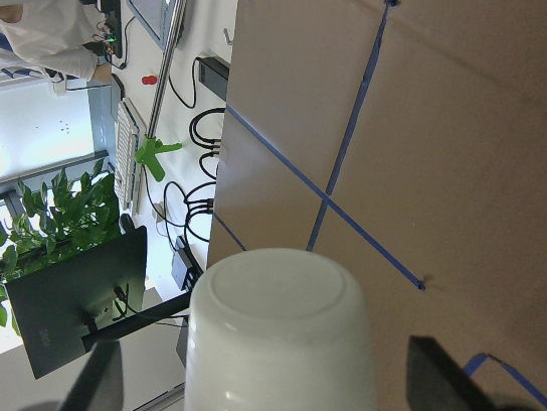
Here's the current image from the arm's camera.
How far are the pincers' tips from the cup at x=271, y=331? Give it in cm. 2.9
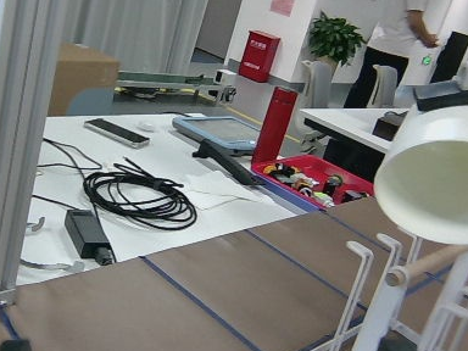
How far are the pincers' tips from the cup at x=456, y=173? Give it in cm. 27.9
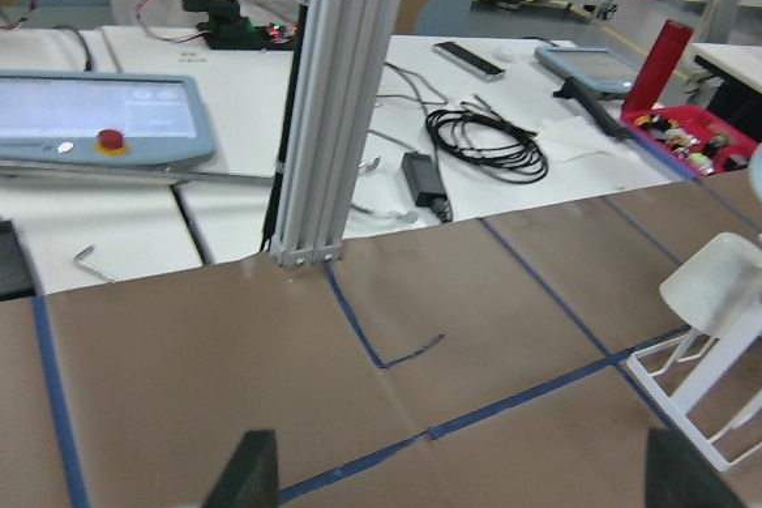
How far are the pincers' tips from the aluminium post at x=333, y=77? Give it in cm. 37.1
